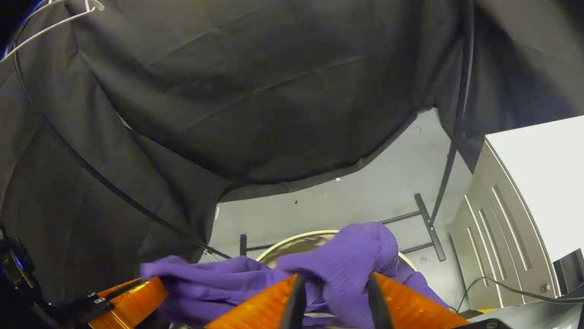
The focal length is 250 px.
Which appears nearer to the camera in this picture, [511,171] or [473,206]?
[511,171]

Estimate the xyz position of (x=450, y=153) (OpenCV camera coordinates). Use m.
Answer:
(0.396, -0.033, 0.507)

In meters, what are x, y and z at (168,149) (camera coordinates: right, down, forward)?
(-0.617, -0.082, 1.081)

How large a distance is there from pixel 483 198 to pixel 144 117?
1.310 meters

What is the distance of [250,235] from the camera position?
114.5cm

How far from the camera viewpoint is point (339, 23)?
79.0cm

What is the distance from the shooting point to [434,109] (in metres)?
1.216

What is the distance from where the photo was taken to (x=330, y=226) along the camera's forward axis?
1.012 m

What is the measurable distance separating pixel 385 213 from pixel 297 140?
55.1cm

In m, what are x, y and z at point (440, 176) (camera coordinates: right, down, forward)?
(0.676, 0.061, 0.949)

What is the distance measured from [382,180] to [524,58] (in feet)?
2.893

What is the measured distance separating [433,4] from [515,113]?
2.184 feet

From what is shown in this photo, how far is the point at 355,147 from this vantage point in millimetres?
1168

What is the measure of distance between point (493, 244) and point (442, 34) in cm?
107.3

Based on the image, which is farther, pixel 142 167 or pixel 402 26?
pixel 142 167

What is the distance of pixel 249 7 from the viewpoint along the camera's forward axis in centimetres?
73.5

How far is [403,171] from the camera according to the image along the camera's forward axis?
3.417 feet

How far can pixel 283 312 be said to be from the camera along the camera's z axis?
0.096 m

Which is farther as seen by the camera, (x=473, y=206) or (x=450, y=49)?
(x=450, y=49)

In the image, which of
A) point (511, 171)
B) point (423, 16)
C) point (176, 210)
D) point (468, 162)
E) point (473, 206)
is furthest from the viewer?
point (176, 210)

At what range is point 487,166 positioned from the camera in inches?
15.28

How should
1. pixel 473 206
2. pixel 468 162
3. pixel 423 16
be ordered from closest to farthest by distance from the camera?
pixel 473 206 < pixel 423 16 < pixel 468 162

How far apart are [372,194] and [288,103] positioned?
59.1 cm
